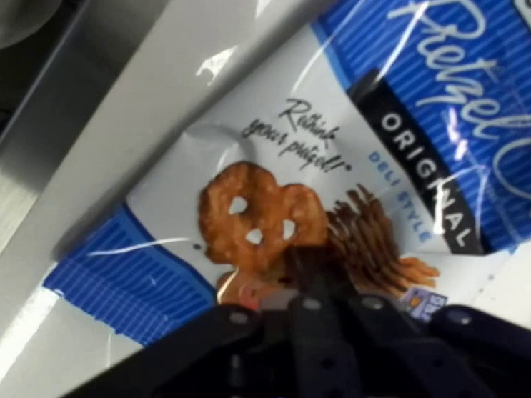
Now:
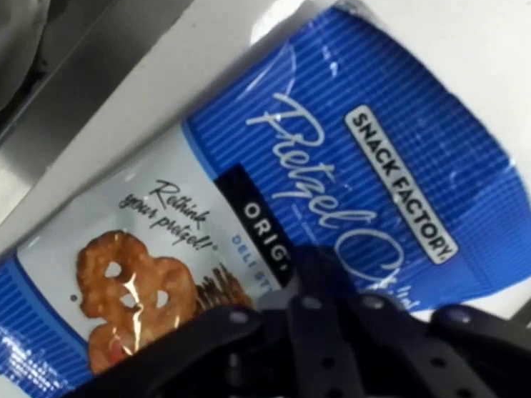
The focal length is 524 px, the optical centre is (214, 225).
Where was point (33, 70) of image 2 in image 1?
out of view
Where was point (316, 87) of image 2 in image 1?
out of view
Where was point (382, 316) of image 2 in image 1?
on the gripper
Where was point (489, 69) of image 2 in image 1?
out of view
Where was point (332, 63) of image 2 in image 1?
out of view
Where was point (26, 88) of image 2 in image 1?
out of view
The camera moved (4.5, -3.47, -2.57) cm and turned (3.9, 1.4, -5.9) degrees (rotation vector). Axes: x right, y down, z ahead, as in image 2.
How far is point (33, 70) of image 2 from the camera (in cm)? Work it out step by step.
Same point in image 1: out of view, so can't triangulate
Estimated depth ≈ 33.5 cm
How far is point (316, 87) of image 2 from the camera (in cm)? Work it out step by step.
Same point in image 1: out of view, so can't triangulate
Estimated depth ≈ 15.8 cm
